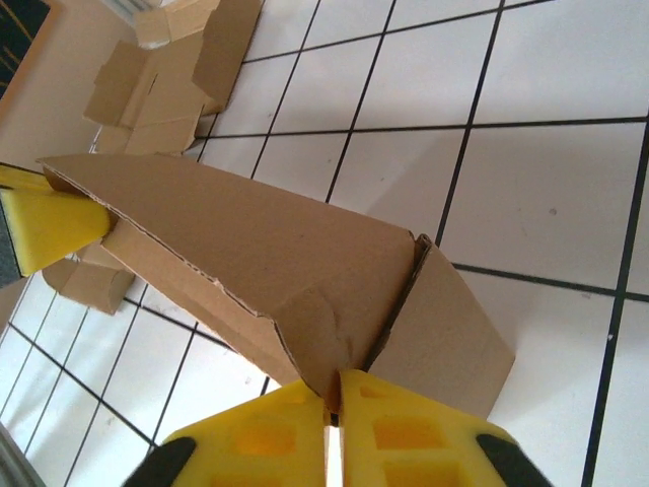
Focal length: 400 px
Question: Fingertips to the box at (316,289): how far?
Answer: The fingertips are 3.0 cm from the box at (316,289).

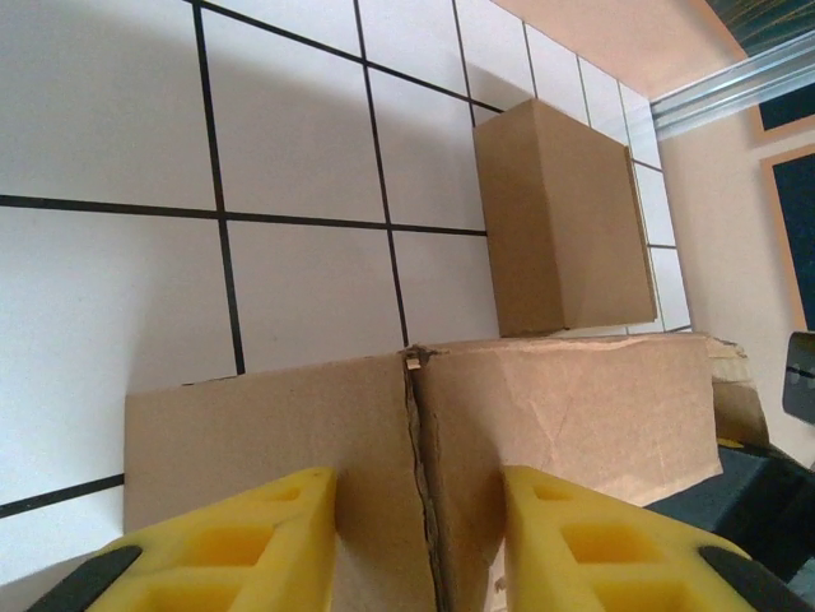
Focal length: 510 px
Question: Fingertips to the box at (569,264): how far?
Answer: The fingertips are 26.2 cm from the box at (569,264).

